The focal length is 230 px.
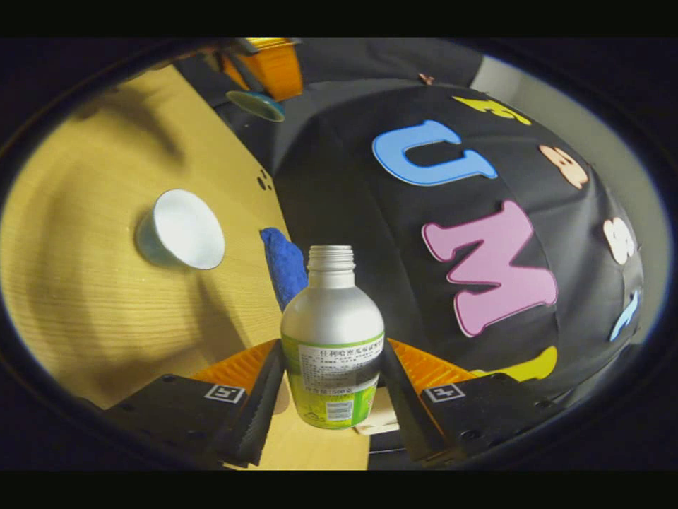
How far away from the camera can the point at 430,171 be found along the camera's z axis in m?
0.522

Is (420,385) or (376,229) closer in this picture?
(420,385)

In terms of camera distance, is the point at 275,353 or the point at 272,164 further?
the point at 272,164

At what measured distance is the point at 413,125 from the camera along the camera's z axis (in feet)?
1.727

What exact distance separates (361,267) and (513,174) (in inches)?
21.59

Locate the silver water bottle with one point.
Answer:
(331,332)

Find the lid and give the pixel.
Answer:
[256, 104]

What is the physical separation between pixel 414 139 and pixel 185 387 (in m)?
0.687

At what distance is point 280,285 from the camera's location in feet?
1.198

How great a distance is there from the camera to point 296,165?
0.615 m

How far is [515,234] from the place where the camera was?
0.452 m

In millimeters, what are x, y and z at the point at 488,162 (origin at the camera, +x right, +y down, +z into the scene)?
(422, -297, 480)

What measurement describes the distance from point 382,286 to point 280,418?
41.9 cm

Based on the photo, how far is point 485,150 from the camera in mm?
481

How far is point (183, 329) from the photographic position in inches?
5.35

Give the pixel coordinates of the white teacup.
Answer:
[183,229]

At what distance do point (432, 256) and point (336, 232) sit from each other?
25.9cm

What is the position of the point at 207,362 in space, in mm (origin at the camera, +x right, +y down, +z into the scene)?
(-108, 100, 142)

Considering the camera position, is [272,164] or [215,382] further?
[272,164]

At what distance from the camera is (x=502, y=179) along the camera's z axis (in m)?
0.472
